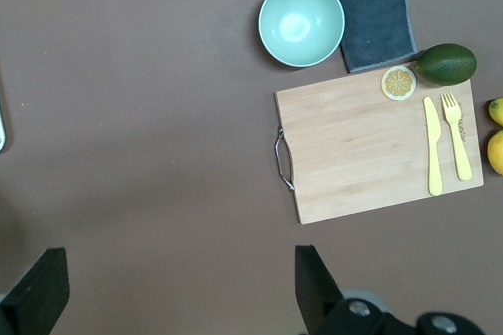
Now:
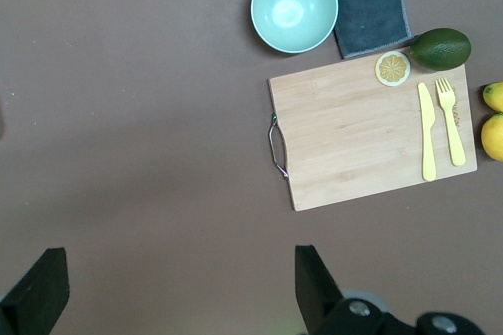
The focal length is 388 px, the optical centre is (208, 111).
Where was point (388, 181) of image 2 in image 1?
[394, 195]
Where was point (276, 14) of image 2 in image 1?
[283, 28]
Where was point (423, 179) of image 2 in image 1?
[429, 193]
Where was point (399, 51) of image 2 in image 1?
[405, 66]
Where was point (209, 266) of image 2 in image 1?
[214, 278]
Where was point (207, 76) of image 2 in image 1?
[214, 89]
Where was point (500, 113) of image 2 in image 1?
out of view
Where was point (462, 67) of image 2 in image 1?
[468, 82]
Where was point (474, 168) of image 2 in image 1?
[480, 183]
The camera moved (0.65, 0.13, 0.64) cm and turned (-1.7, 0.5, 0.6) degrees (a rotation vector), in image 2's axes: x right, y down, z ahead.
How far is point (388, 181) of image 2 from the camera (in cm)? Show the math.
In image 1: (394, 195)
Lens distortion: small
Corrected for the turn = (394, 195) rotated by (1.7, -0.5, -0.6) degrees = (390, 181)
Shift in x = 390 - 388 = 2 px, too small to triangulate
Depth ≈ 66.7 cm
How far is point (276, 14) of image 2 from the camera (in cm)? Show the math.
In image 1: (283, 28)
Lens distortion: small
Corrected for the turn = (283, 28) rotated by (1.7, -0.5, -0.6) degrees = (279, 15)
Shift in x = 279 - 276 = 3 px, too small to triangulate
Depth ≈ 62.3 cm
